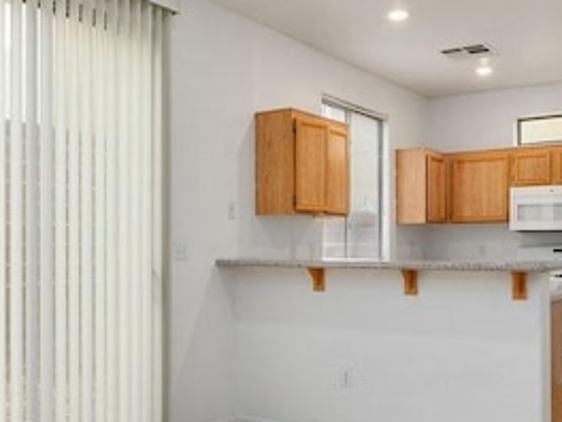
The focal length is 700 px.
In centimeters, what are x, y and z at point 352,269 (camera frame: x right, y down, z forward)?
(42, 34, 406)

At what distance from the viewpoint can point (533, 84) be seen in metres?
6.79

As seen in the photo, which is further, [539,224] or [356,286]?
[539,224]

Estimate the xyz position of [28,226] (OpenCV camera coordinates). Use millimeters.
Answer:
(-1167, 78, 3278)

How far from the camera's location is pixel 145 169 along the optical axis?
12.9 ft

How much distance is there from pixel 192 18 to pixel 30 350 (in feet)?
7.31

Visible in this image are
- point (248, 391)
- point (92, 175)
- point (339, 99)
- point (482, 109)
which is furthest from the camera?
point (482, 109)

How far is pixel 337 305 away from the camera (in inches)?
164

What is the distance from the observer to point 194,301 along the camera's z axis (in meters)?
4.28

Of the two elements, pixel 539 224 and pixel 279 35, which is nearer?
pixel 279 35

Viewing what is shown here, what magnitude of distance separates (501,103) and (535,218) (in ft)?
4.35

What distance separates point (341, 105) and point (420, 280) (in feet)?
8.57

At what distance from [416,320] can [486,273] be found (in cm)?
49

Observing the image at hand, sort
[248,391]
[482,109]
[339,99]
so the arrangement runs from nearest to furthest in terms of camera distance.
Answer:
[248,391] → [339,99] → [482,109]

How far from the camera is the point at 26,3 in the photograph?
11.0ft

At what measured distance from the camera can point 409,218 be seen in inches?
266

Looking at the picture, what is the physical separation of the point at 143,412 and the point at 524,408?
6.67ft

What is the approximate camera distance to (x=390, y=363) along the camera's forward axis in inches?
156

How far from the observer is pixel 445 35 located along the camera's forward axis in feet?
17.2

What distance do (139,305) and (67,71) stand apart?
4.22 feet

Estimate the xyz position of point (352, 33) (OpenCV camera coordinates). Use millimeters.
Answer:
(532, -1309, 5228)

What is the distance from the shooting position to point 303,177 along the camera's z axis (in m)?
4.82

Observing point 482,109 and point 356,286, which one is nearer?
point 356,286
